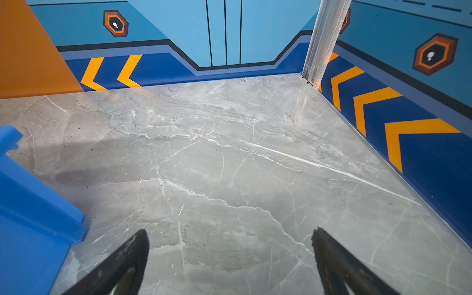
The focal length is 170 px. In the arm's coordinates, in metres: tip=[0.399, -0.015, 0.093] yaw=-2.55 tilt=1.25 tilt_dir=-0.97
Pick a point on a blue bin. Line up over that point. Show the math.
Blue bin: pixel (41, 225)
Where the gripper would land: (231, 269)
Offset right in the picture ≈ -0.149 m
Offset up in the picture ≈ 0.020 m
Picture right, in the arm's axes = (cos(yaw), sin(yaw)) = (cos(-2.55), sin(-2.55)) = (-0.830, -0.558)
Picture up, in the arm's axes = (-sin(yaw), cos(yaw)) = (0.558, -0.830)
Move = offset right × picture right + offset up × picture up = -0.149 × (-0.830, -0.558) + 0.020 × (0.558, -0.830) = (0.135, 0.067) m
Goal = tip + move = (0.399, -0.015) + (0.135, 0.067) = (0.534, 0.052) m
Length of the move = √(0.135² + 0.067²) = 0.151 m
Lined up before the move (within 0.02 m)? 0.151 ≥ 0.02, so no
